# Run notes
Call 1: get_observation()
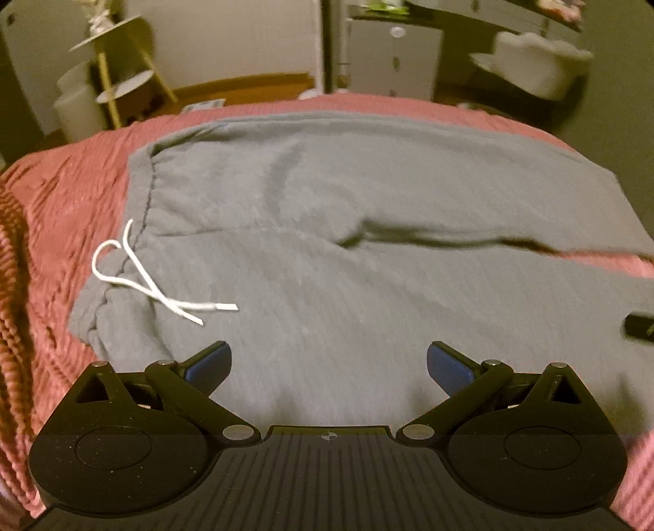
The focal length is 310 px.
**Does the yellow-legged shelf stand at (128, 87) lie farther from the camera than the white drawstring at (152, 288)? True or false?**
true

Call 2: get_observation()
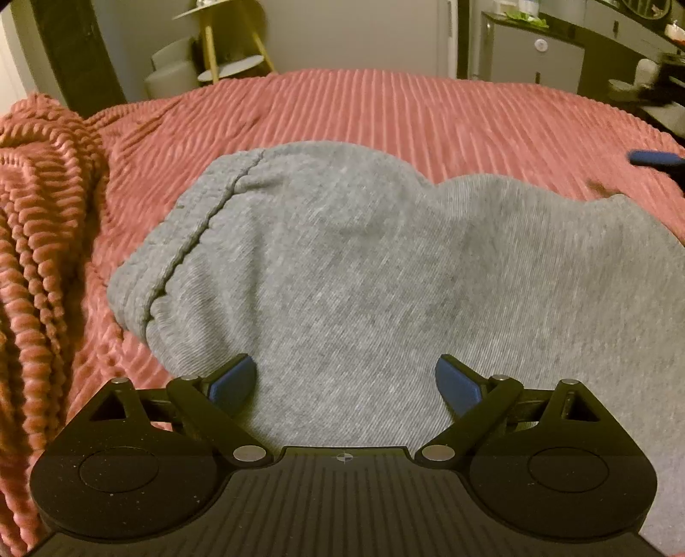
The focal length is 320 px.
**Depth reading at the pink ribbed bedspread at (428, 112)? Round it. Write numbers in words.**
twenty-nine centimetres

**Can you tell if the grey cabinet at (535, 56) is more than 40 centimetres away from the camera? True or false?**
true

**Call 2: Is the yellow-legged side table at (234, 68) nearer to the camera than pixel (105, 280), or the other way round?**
pixel (105, 280)

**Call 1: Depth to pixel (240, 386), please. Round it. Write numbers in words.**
twenty-four centimetres

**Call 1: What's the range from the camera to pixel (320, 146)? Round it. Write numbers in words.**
forty-one centimetres

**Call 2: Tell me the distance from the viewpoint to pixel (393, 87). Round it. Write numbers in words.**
thirty-four centimetres

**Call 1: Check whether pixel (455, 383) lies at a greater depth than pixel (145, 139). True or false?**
false

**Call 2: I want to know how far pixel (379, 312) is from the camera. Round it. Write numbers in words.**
fourteen centimetres

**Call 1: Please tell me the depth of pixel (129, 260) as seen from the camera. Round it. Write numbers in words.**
twenty-nine centimetres

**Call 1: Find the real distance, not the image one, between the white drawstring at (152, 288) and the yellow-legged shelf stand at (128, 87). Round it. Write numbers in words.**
one hundred sixty-eight centimetres

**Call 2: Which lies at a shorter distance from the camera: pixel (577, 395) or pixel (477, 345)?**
pixel (577, 395)

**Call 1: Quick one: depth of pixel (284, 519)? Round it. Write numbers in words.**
four centimetres

